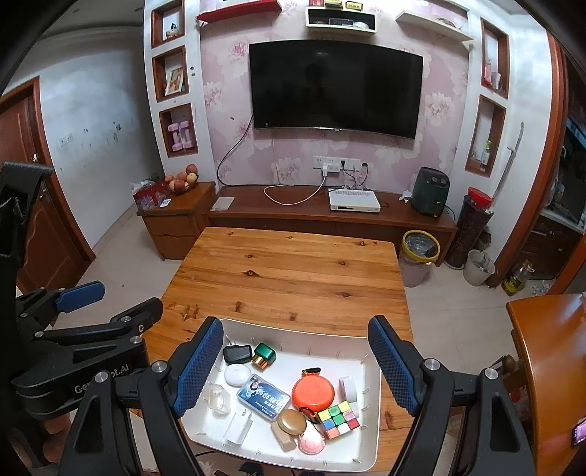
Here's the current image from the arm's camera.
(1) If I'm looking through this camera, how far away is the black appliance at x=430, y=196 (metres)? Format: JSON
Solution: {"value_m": 1.231}
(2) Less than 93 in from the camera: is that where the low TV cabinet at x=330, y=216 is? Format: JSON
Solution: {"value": true}
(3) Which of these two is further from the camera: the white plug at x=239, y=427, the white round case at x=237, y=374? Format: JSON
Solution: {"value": "white round case"}
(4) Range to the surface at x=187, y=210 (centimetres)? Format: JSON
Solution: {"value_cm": 123.7}
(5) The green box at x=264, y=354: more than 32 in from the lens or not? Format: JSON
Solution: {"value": false}
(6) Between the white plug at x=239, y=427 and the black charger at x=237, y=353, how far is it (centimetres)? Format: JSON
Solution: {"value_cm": 15.3}
